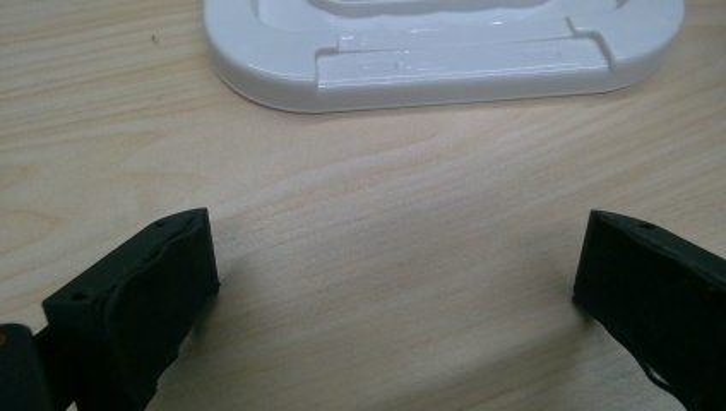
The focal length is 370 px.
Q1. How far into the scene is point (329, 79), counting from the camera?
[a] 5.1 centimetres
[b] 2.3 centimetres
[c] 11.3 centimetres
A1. [c] 11.3 centimetres

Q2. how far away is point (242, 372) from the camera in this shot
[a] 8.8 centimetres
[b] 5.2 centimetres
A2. [a] 8.8 centimetres

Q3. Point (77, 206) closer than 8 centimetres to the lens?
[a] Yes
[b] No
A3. [b] No

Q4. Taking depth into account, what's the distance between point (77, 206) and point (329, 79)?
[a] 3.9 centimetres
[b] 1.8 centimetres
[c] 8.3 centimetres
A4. [c] 8.3 centimetres

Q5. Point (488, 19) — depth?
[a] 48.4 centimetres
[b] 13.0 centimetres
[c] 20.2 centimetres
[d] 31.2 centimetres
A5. [b] 13.0 centimetres

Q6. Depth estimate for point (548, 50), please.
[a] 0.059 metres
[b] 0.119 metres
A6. [b] 0.119 metres

